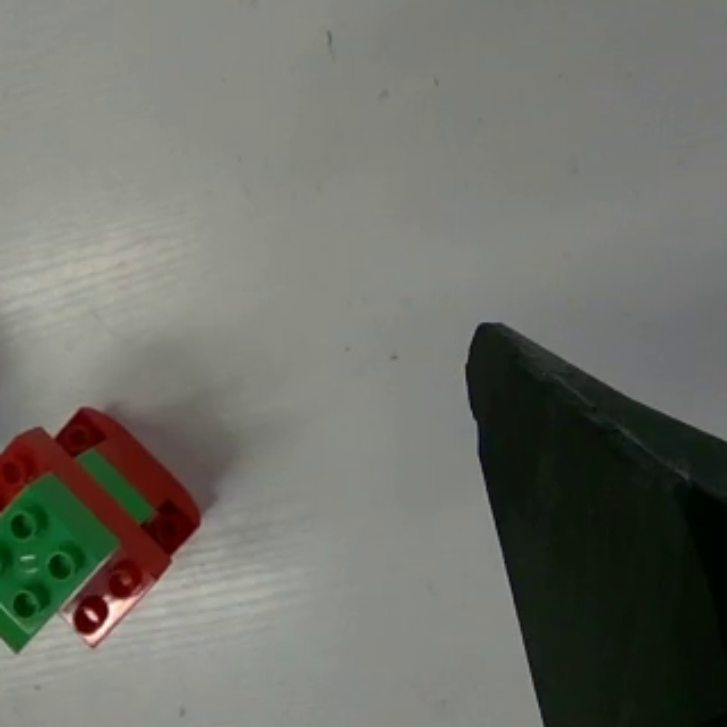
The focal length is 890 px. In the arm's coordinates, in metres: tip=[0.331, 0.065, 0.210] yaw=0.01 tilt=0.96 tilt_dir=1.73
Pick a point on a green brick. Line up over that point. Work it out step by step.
Green brick: pixel (44, 544)
Where the gripper would land: (340, 314)
Offset right in the picture: about -0.077 m
Offset up in the picture: about -0.065 m
Picture right, in the arm's axes = (cos(yaw), sin(yaw)) = (cos(0.01), sin(0.01)) = (1.000, 0.010)
Picture up, in the arm's axes = (-sin(yaw), cos(yaw)) = (-0.010, 1.000)
Move = offset right * picture right + offset up * picture up = -0.077 * (1.000, 0.010) + (-0.065) * (-0.010, 1.000) = (-0.076, -0.066) m
Goal = tip + move = (0.331, 0.065) + (-0.076, -0.066) = (0.255, -0.001) m
Length of the move = sqrt((-0.076)^2 + (-0.066)^2) = 0.101 m
Lined up before moving (within 0.02 m)? 0.101 >= 0.02, so no
